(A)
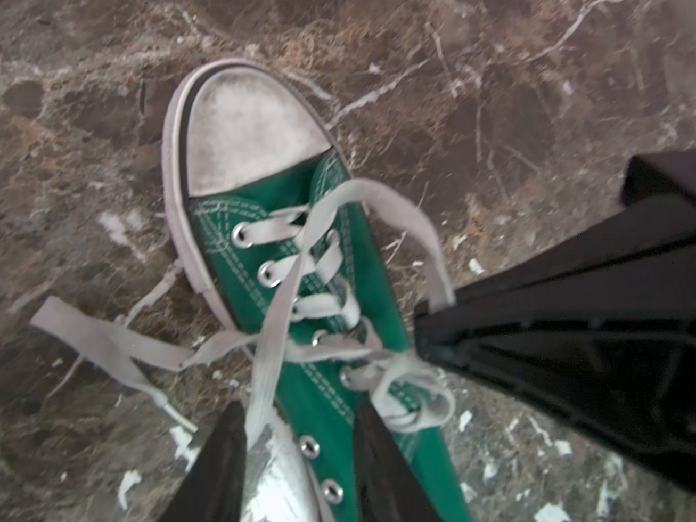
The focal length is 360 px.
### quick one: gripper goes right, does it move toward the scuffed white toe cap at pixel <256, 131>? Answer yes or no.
No.

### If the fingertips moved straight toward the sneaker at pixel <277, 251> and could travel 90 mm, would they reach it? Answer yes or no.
Yes.

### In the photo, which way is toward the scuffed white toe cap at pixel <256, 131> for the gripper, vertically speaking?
Up.

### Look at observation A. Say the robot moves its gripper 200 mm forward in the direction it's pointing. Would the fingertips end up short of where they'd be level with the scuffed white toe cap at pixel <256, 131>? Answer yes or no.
No.

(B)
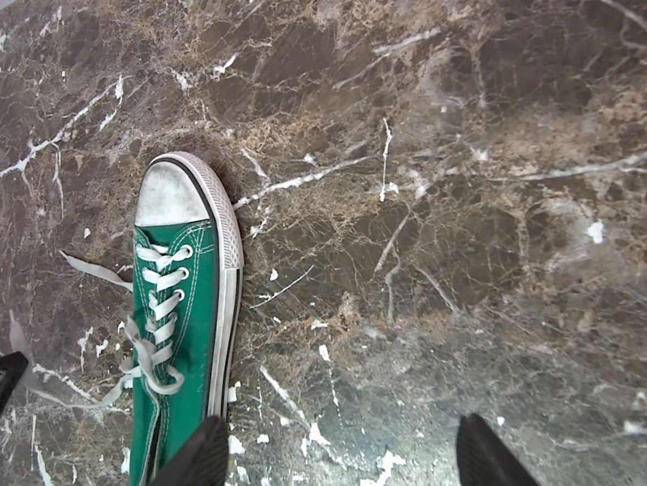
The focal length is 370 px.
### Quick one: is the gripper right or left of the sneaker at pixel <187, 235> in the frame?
Right.

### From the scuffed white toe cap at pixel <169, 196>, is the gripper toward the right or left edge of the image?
Right.

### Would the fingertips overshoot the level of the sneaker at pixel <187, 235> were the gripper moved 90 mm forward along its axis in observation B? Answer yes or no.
No.

